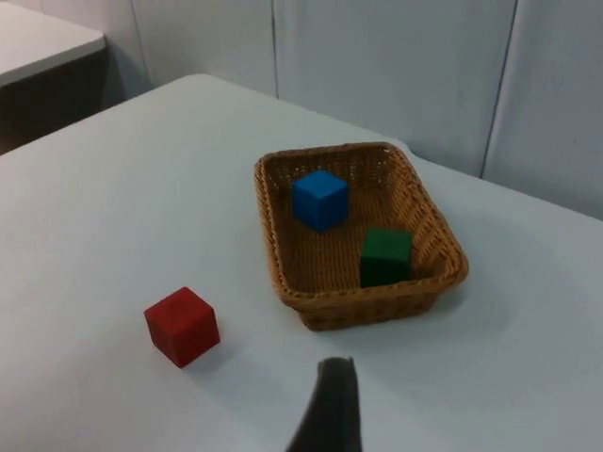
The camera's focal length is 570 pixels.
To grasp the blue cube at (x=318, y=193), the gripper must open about 0.07m.
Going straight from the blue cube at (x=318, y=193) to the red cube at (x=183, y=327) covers 0.24m.
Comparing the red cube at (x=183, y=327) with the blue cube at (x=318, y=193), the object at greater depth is the blue cube.
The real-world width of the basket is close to 0.20m.
